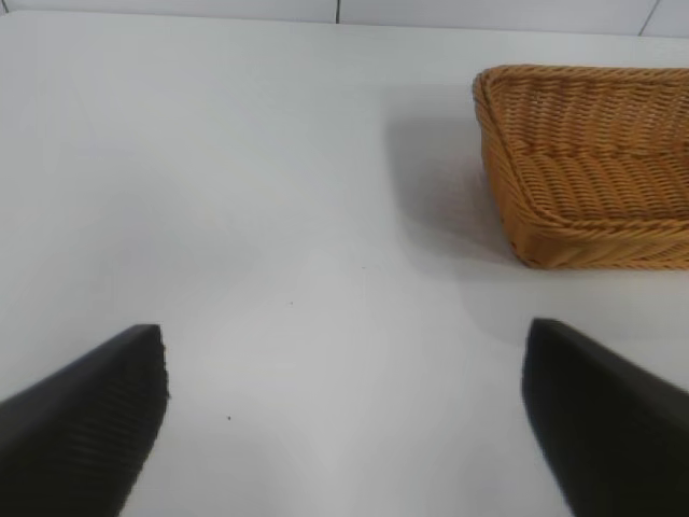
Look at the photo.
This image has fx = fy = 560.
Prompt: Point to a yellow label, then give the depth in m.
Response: I can't spot any yellow label.

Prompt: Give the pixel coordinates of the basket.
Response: (x=582, y=226)

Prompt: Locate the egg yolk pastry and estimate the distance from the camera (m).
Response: I don't see the egg yolk pastry anywhere in the frame.

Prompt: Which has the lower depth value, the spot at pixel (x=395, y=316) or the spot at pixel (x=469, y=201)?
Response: the spot at pixel (x=395, y=316)

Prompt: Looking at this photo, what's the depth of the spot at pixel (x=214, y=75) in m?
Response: 0.596 m

